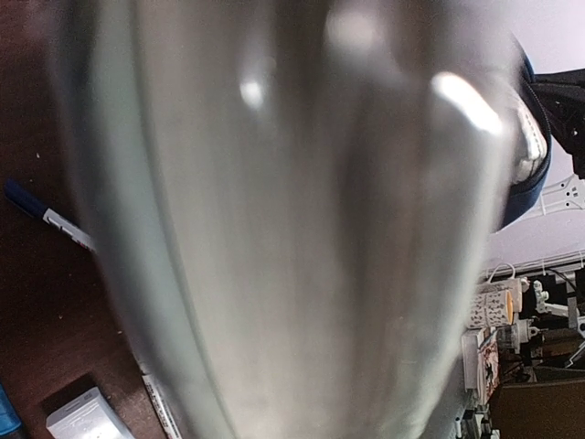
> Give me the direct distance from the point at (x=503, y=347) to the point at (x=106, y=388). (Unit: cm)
about 151.3 cm
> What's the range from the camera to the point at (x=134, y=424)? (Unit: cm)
about 6.6 cm
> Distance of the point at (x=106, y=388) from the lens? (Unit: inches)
about 7.1 in
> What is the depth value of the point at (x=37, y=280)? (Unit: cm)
about 16.4 cm
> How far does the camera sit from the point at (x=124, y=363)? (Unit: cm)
about 19.6 cm
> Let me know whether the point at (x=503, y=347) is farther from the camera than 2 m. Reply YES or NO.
NO
